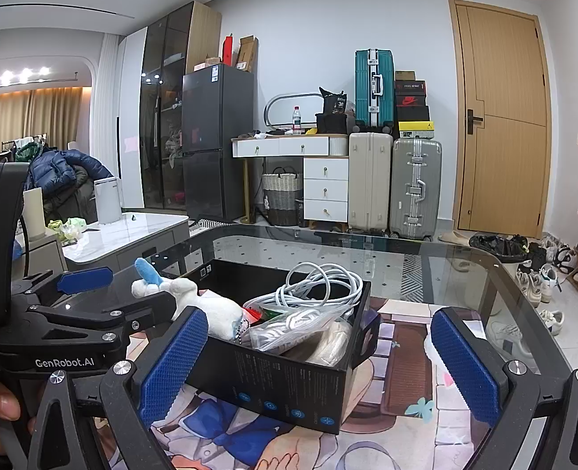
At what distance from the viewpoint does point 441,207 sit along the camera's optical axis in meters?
2.061

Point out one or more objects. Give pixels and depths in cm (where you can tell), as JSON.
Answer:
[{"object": "black box", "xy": [280, 375], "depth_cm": 15.4}, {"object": "clear zip bag", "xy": [294, 326]}, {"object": "white plush toy", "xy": [209, 304], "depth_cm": 19.3}]

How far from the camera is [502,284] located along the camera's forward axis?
1.179 ft

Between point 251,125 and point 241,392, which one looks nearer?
point 241,392

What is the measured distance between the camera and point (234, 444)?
0.499ft

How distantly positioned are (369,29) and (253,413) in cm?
264.5

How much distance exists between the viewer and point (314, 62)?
2.111 m

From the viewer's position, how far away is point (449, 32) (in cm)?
153.8

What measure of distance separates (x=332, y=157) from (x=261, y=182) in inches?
30.03

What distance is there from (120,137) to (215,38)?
1620 mm

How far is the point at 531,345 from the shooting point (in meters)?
0.209

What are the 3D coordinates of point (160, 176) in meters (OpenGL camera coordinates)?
(-1.421, 0.630, -2.720)

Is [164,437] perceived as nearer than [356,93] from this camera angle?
Yes

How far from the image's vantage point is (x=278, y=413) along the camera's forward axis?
6.73 inches

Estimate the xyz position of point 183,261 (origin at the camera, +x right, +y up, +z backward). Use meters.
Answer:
(-0.239, -0.059, -0.580)

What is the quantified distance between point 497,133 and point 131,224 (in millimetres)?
2630

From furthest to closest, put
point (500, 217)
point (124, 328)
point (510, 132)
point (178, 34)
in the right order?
point (178, 34) > point (500, 217) > point (510, 132) > point (124, 328)

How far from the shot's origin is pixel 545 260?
45.58 inches
